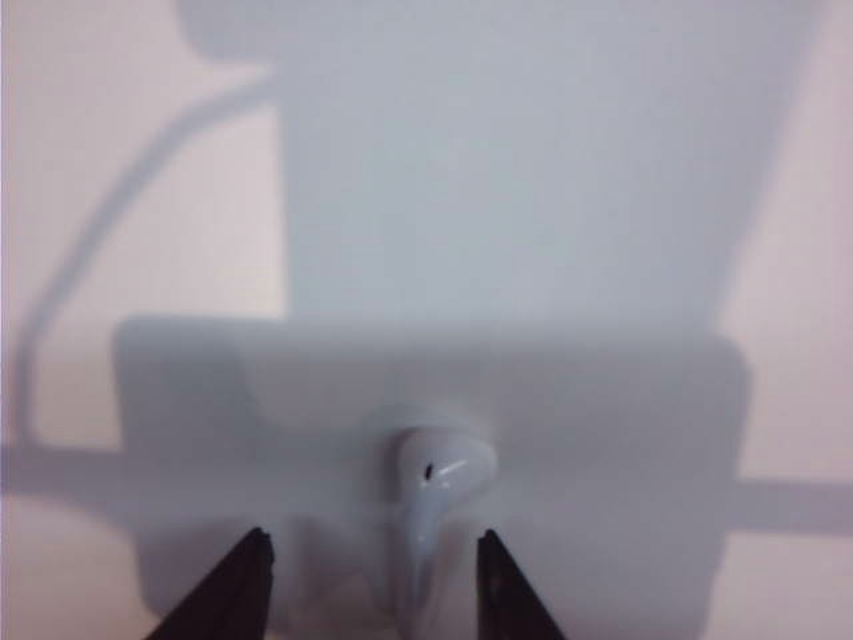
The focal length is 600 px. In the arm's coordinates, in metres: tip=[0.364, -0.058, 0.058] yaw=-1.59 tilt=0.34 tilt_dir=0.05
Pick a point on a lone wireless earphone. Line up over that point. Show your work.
Lone wireless earphone: pixel (428, 507)
Going straight down, the gripper lands at: (389, 500)
Offset right in the image: about 0.008 m
Offset up in the image: about 0.001 m
Image right, in the arm's axes = (cos(yaw), sin(yaw)) = (cos(-1.59), sin(-1.59)) = (-0.019, -1.000)
Image up, in the arm's axes = (-sin(yaw), cos(yaw)) = (1.000, -0.019)
Move = offset right * image right + offset up * image up = 0.008 * (-0.019, -1.000) + 0.001 * (1.000, -0.019) = (0.001, -0.008) m
Goal = tip + move = (0.364, -0.058) + (0.001, -0.008) = (0.365, -0.066) m
Distance to move = sqrt(0.001^2 + (-0.008)^2) = 0.008 m
Lined up before the move (within 0.02 m)? 0.008 < 0.02, so yes
